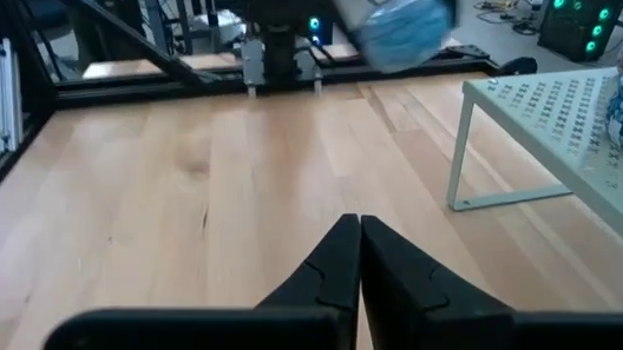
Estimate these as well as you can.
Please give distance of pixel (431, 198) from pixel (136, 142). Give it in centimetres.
approx 38.3 centimeters

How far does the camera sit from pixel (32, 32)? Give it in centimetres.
Approximately 53.6 centimeters.

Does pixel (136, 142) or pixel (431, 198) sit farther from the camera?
Pixel (136, 142) is deeper.

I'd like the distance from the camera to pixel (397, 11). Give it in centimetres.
I'd say 25.1 centimeters.

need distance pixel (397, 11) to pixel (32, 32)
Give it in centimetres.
Best guess: 53.4 centimeters.

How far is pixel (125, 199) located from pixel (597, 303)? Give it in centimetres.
roughly 45.5 centimeters

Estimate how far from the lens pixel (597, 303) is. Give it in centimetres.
I'd say 30.1 centimeters.

